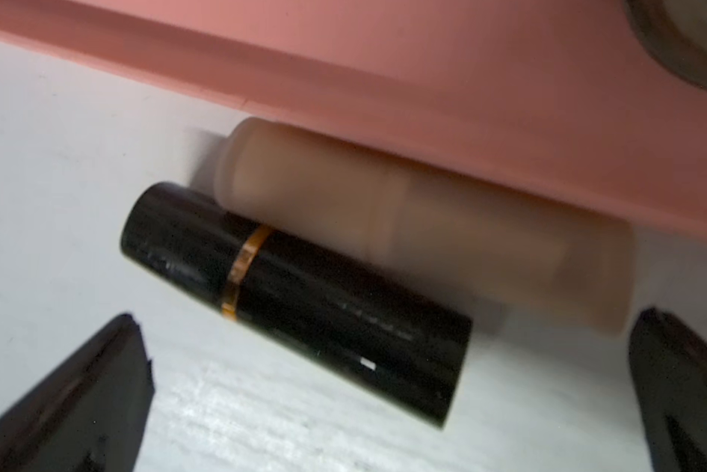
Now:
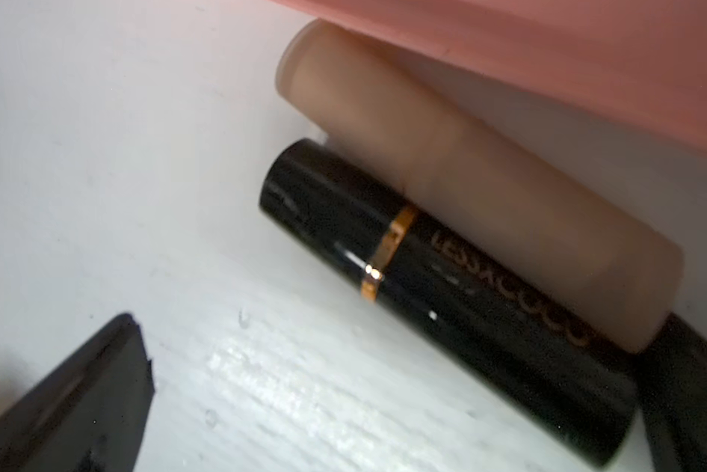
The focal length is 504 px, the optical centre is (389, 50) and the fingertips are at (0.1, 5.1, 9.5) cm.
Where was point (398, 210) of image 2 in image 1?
[250, 232]
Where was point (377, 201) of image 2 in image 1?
[229, 226]
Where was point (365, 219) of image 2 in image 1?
[218, 244]
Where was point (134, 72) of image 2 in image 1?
out of view
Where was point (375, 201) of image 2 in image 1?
[227, 226]
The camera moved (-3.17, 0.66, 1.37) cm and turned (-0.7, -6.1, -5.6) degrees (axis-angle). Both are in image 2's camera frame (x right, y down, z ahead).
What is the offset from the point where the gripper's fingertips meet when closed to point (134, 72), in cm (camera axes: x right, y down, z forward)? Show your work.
Match in image 1: out of view, so can't triangulate
Estimated depth ≈ 14.6 cm
Right of the camera = (x − centre x) × depth ÷ focal length = (134 − 389) × 14.6 ÷ 504 = -7.4 cm
Down from the camera = (y − centre y) × depth ÷ focal length = (72 − 50) × 14.6 ÷ 504 = 0.6 cm
Offset = (right, down, depth) − fingertips = (-7.4, 0.6, 14.6) − (0.1, 5.1, 9.5) = (-7.5, -4.5, 5.1) cm
Between the fingers? no
